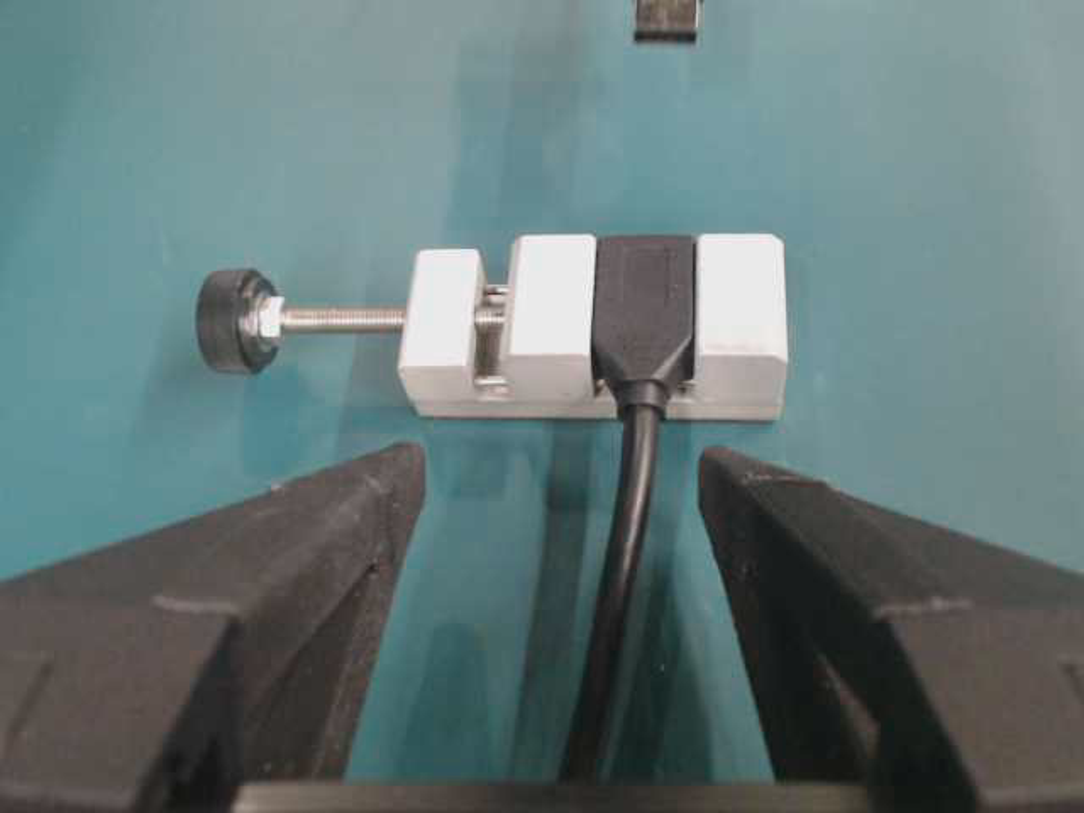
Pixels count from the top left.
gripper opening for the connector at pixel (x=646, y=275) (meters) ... 0.015
